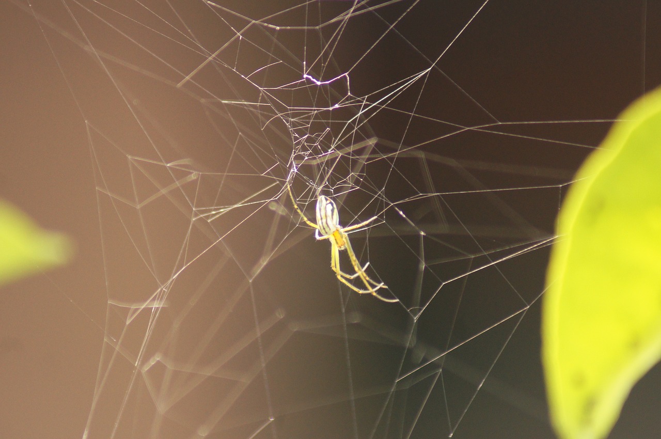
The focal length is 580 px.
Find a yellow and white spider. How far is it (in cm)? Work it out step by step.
Pixel: (340, 243)
Opposite edges: (288, 184), (387, 301)
Span in the image = √((387 − 288)² + (301 − 184)²) = 153 px
Real span ≈ 1.9 cm
Depth = focal length × real span / span in the image = 580 × 1.9 / 153 = 7.2 cm
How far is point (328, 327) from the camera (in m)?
0.082
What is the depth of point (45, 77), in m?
0.050
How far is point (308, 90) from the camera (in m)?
0.061
